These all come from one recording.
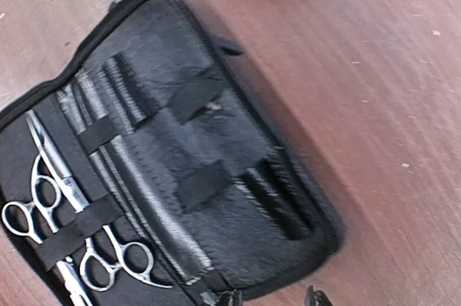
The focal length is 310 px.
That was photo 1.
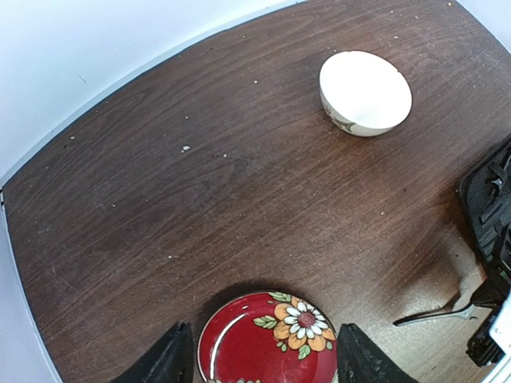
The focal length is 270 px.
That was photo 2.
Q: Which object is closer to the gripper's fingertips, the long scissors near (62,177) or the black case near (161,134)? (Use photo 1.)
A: the black case
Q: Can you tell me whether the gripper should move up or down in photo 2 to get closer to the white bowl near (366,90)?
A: up
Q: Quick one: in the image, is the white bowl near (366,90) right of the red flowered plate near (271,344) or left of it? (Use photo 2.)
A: right
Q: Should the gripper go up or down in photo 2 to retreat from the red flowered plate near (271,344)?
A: up
